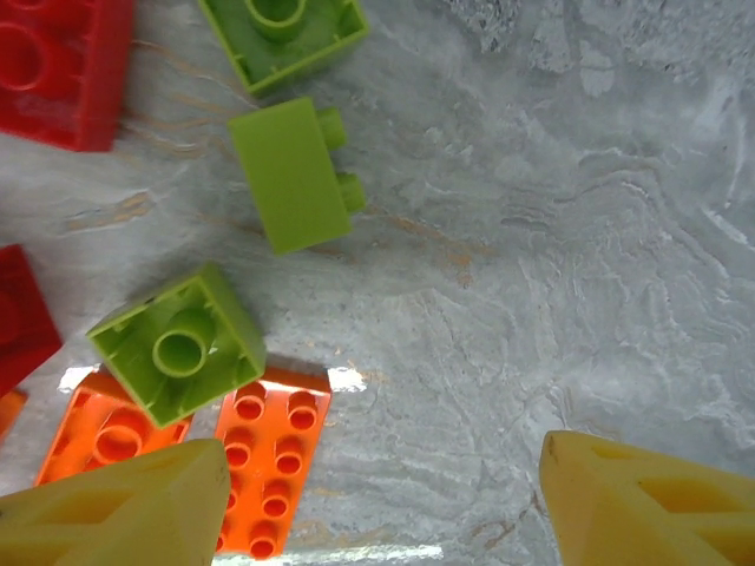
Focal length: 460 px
If you start at the lime green square brick at (178, 342) and move toward the orange eight-stud brick at (273, 466) in the picture, do you go down or up?
Answer: down
Keeping the gripper fixed, which way in the image must the lime green square brick at (178, 342) be moved to line up with it: left or right?
Answer: right
Is the gripper to the right or left of the orange eight-stud brick at (273, 466) in the image?
Answer: right
